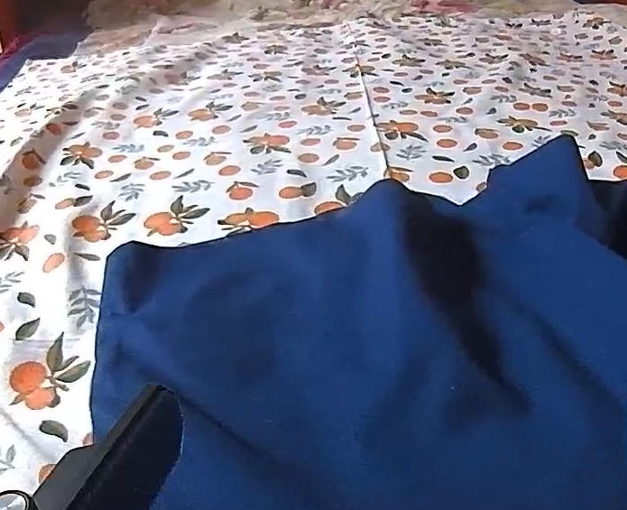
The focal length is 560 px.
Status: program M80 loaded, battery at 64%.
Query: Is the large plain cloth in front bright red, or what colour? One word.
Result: Blue
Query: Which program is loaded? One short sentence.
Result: Program M80 is loaded.
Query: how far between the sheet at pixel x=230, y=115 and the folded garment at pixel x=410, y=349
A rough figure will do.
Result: They're about 467 mm apart.
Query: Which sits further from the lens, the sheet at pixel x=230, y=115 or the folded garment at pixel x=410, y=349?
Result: The more distant is the sheet.
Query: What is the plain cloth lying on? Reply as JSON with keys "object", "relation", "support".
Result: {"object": "plain cloth", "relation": "on", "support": "white fruit-print fabric"}
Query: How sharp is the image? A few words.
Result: Slightly soft, lacking fine detail
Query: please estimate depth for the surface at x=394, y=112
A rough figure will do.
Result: It's about 624 mm away.
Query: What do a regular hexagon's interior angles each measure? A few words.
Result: 120 degrees each
